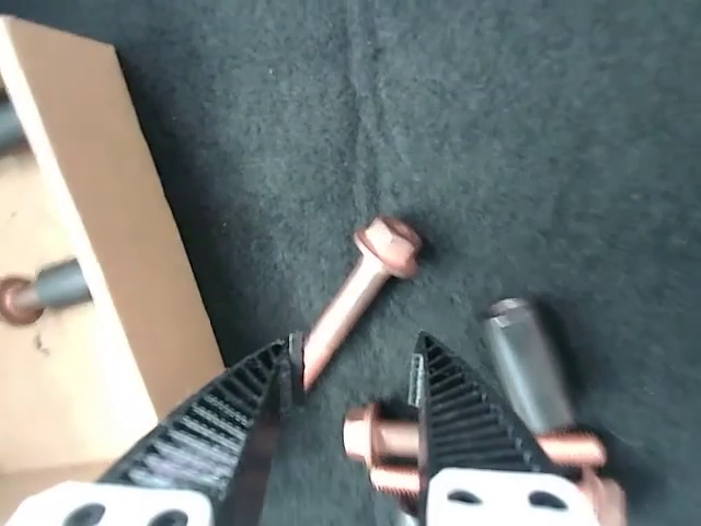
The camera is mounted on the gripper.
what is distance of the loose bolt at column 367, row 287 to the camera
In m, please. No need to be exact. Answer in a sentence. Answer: In this image, the depth of the loose bolt at column 367, row 287 is roughly 0.15 metres.
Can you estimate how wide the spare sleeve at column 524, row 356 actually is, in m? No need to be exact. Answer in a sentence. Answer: A grasp on the spare sleeve at column 524, row 356 requires a jaw opening of about 0.02 metres.
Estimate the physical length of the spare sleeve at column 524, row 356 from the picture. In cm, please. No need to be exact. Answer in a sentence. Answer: Measured end to end, the spare sleeve at column 524, row 356 is approximately 4 centimetres.
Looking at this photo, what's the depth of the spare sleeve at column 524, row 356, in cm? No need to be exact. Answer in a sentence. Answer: Along the camera's viewing axis, the spare sleeve at column 524, row 356 is 14 centimetres out.
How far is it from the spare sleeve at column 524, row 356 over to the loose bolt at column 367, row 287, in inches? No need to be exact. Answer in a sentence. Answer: The direct distance between the spare sleeve at column 524, row 356 and the loose bolt at column 367, row 287 works out to 2 inches.
